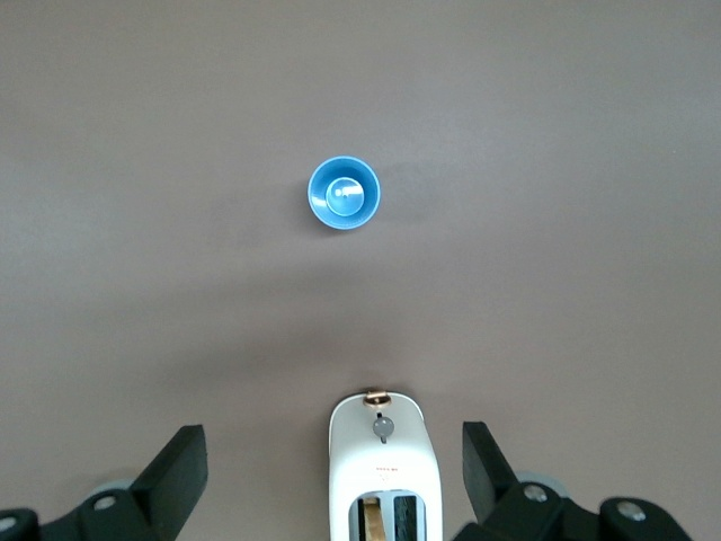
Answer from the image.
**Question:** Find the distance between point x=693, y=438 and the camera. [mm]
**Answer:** It's about 664 mm away.

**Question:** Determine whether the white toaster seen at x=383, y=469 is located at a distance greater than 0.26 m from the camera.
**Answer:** Yes

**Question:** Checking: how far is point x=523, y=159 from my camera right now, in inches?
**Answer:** I'd say 23.6 in.

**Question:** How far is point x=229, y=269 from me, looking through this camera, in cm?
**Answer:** The camera is 61.4 cm from point x=229, y=269.

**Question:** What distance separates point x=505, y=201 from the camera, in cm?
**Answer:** Its depth is about 60.7 cm.

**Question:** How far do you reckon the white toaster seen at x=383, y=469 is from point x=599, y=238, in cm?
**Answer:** Looks like 43.4 cm.

